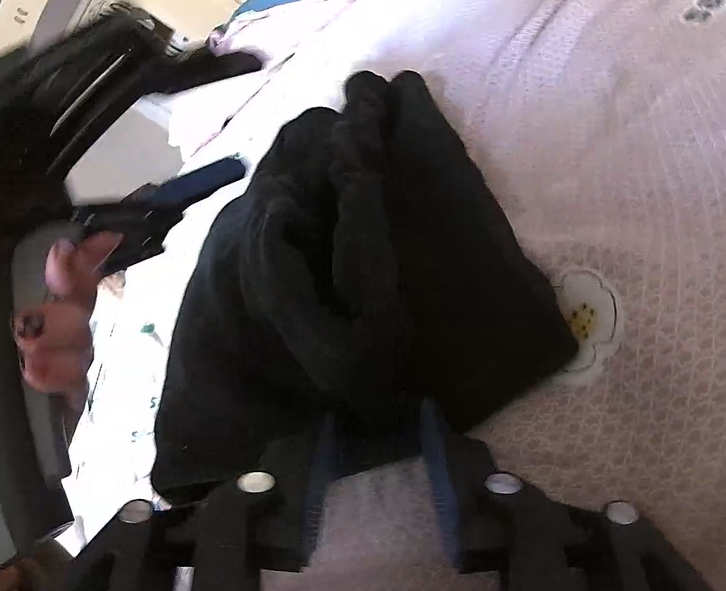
Q: I'd like the distance from the camera to point 235,451.
A: Looks like 14.5 cm.
Q: Work out which of point 173,454 and point 624,167 is closer to the camera.
A: I'd say point 624,167.
Q: What's the z-distance of point 380,85 from the camera?
A: Roughly 21.5 cm.
Q: How far does the camera sit from point 645,116?
A: It's 12.0 cm away.
